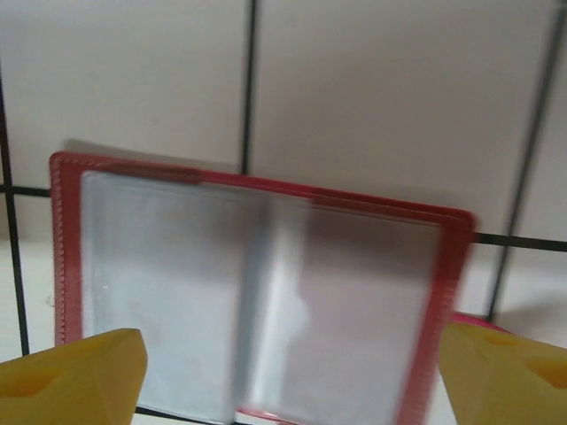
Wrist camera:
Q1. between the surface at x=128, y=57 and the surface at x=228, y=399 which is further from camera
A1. The surface at x=228, y=399 is further.

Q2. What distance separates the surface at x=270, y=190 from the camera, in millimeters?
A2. Depth: 132 mm.

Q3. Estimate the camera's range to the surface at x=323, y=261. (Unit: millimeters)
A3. I'd estimate 137 mm.

